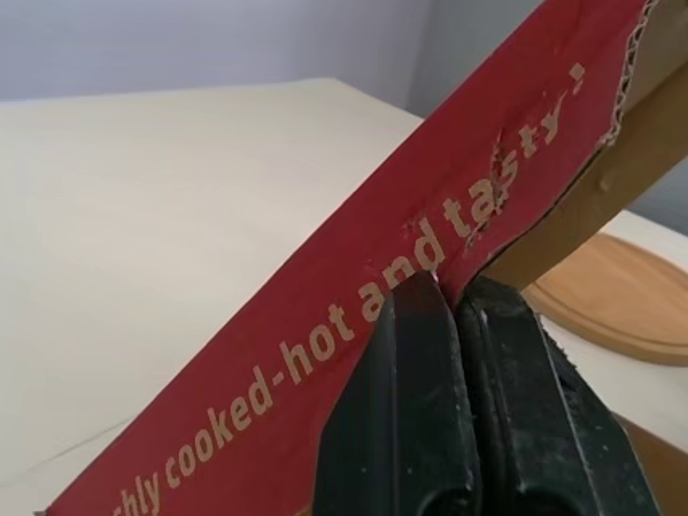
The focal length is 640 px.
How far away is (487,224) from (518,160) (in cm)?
1.1

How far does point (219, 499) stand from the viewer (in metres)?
0.134

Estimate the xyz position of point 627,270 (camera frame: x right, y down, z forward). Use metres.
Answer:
(0.245, 0.011, 0.534)

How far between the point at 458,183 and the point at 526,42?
0.025 meters

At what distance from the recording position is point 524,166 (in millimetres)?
94

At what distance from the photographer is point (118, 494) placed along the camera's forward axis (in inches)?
6.25

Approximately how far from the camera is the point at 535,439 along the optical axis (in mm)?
60

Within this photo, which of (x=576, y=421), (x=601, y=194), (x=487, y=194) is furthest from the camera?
(x=601, y=194)

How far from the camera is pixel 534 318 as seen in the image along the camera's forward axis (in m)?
0.078

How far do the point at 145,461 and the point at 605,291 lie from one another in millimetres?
422

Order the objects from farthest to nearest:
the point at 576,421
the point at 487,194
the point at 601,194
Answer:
the point at 601,194 > the point at 487,194 > the point at 576,421

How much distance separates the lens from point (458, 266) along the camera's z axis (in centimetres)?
9.4

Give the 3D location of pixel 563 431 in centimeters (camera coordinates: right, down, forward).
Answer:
(2.1, 1.7, 6.2)

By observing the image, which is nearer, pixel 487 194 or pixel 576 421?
pixel 576 421

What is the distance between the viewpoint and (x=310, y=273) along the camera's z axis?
12.3cm

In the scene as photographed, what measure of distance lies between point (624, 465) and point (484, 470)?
0.044ft

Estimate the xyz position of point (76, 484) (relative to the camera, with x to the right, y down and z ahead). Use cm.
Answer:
(-7.0, 5.9, 17.4)

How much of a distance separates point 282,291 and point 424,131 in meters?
0.042

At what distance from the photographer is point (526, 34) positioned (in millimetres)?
100

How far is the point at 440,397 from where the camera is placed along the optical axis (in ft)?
0.210

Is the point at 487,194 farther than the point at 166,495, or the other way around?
the point at 166,495

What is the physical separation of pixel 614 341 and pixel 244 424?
1.184ft
